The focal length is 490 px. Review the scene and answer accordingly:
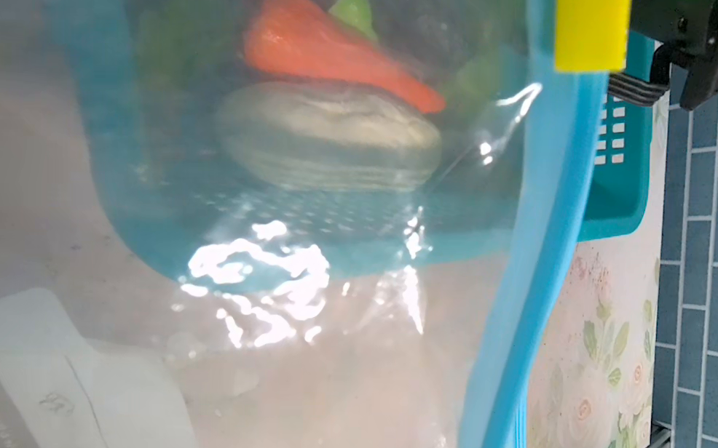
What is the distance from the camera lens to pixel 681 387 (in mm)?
656

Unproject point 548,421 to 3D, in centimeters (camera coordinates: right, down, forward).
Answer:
(19.4, 19.0, 45.5)

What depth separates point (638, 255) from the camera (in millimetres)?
581

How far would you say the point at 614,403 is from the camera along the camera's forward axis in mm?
547

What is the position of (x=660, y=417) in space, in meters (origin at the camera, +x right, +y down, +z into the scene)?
(0.487, 0.292, 0.680)

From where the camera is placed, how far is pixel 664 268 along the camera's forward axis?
68.1 cm

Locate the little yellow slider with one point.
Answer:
(593, 5)

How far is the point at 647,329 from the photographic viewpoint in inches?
23.82

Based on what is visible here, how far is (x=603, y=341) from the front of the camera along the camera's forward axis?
1.725ft

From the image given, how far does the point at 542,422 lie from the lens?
448 millimetres

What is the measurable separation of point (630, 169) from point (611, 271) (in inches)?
9.08

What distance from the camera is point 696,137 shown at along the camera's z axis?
2.133 feet
